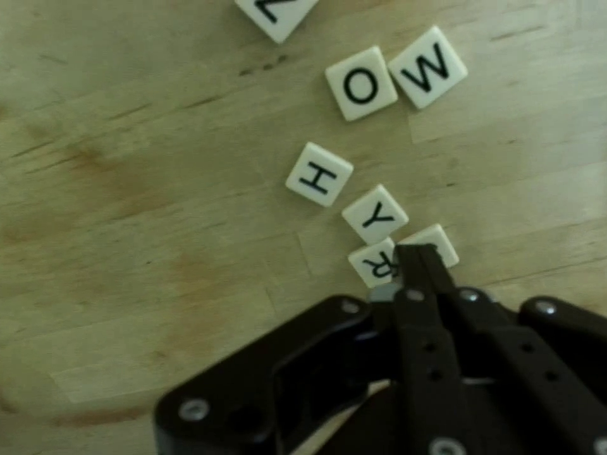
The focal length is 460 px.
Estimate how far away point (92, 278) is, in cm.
20.0
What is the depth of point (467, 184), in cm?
17.0
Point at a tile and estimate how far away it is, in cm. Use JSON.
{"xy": [360, 81], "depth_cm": 14.9}
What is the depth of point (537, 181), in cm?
16.8
